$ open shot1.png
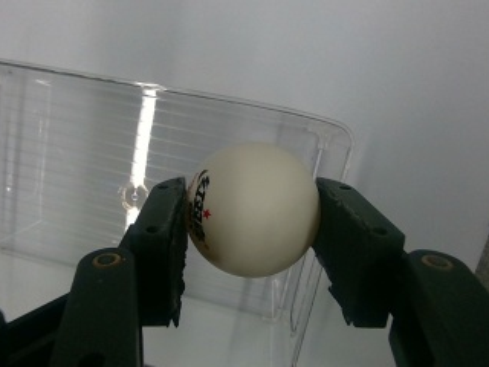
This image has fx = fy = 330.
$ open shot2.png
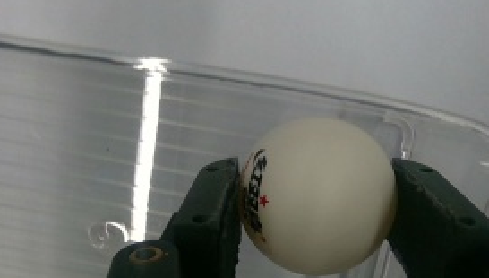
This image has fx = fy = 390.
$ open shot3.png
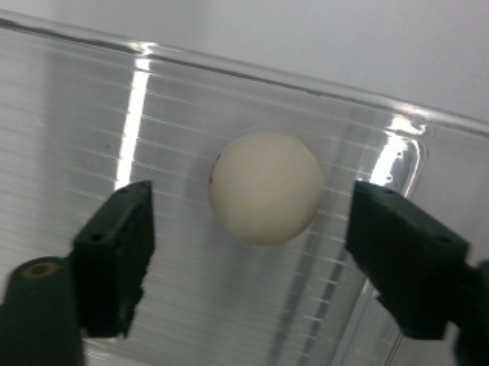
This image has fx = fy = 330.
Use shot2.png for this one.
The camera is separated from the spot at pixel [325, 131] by 0.082 m.
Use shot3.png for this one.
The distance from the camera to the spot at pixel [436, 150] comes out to 0.138 m.
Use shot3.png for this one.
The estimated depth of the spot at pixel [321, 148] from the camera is 0.141 m.
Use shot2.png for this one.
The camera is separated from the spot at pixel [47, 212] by 0.188 m.
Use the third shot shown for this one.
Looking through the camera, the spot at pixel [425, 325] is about 0.076 m away.
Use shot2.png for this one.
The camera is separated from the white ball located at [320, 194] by 0.072 m.
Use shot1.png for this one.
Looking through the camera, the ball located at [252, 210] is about 0.076 m away.
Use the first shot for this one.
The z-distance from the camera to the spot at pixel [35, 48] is 0.234 m.
